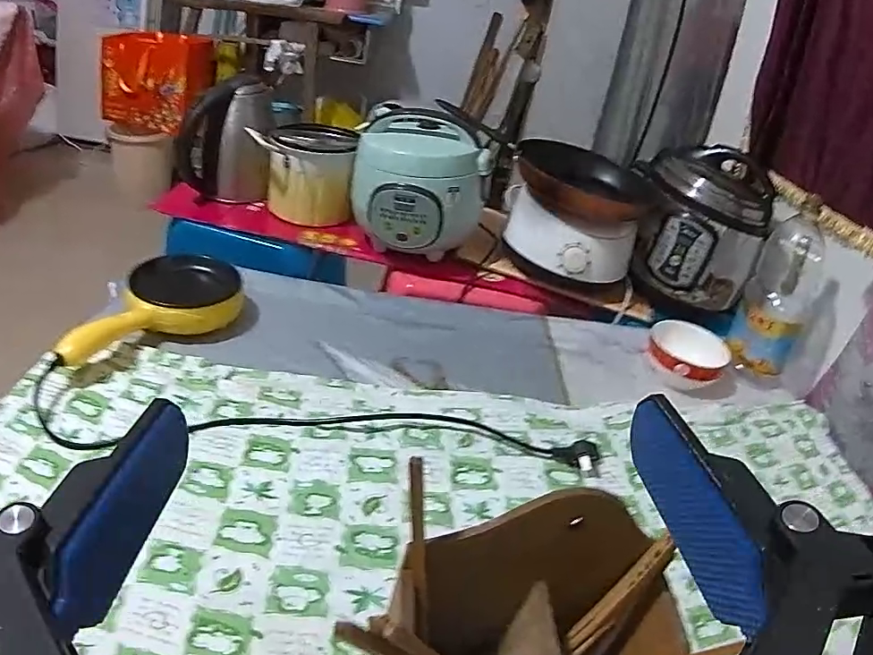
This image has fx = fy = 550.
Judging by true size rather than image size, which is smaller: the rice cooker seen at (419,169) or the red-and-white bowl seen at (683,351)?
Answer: the red-and-white bowl
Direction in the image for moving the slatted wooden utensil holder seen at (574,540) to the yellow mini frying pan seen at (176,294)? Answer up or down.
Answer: up
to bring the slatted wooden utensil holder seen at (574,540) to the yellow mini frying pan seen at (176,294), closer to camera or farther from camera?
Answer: farther
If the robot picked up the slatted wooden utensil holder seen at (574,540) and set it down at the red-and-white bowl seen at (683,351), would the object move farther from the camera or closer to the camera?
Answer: farther
